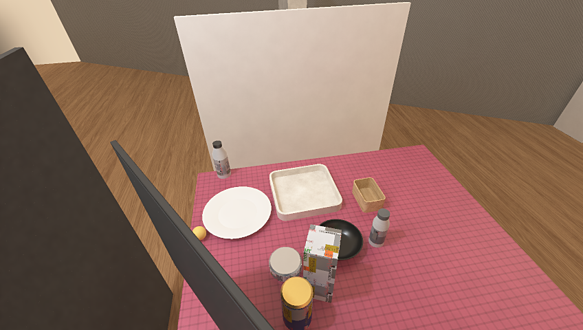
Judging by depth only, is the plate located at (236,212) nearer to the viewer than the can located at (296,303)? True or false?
False.
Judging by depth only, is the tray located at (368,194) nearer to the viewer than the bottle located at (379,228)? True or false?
False.
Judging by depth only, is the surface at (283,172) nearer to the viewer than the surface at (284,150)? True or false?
True.
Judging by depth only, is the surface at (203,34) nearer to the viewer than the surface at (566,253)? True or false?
True.
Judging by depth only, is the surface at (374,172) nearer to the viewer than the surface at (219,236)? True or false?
False.
